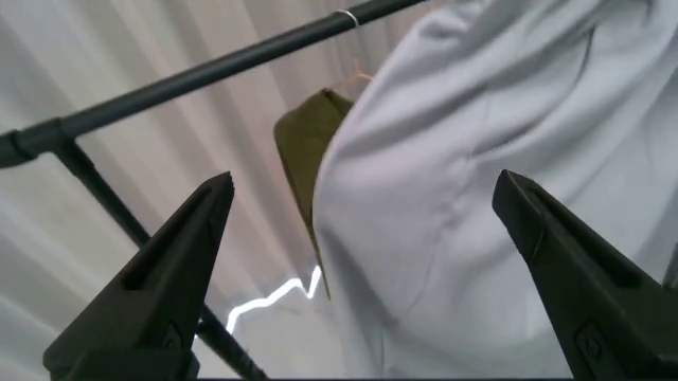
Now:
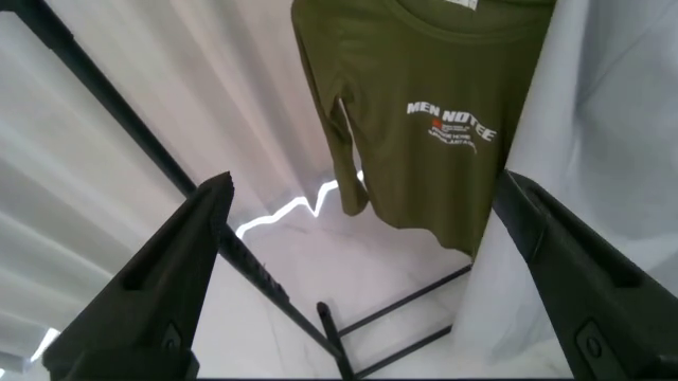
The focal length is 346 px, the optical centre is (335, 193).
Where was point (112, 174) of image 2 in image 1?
[114, 258]
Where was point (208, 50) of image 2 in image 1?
[210, 148]
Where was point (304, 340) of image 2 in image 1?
out of view
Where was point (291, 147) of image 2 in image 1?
[285, 231]
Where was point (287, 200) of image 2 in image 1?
[281, 282]
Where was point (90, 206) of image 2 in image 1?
[89, 290]
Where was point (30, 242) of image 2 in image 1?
[24, 327]
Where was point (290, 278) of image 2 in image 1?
[281, 364]
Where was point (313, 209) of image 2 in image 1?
[306, 290]
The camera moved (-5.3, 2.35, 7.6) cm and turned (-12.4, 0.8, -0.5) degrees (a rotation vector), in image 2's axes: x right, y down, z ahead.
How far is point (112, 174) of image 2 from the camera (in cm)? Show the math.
In image 1: (114, 258)
Lens distortion: small
With the camera's turn undone = (114, 258) rotated by (12.4, -0.8, 0.5) degrees = (111, 181)
Parallax in y = 181 - 174 = 7 px, too small to triangulate
Estimated depth ≈ 107.6 cm
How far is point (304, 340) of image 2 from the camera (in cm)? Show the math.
In image 1: out of view, so can't triangulate
Estimated depth ≈ 115.9 cm
